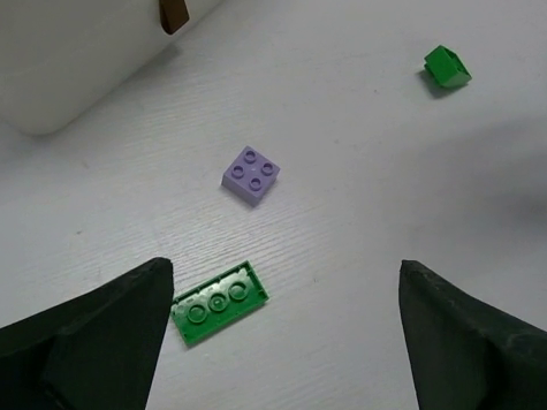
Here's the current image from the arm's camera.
Q1. Splitting the image down the middle, would the right piece hold less or more of the chunkier dark green brick at [445, 67] than the left piece?
A1. More.

Q2. From the camera's angle, does the chunkier dark green brick at [445, 67] head right if it's pushed away from the small green brick at [228, 297]?
A2. Yes.

Q3. Rotating the picture 90 degrees counterclockwise, which would sit farther right, the chunkier dark green brick at [445, 67] or the small green brick at [228, 297]?
A3. The small green brick.

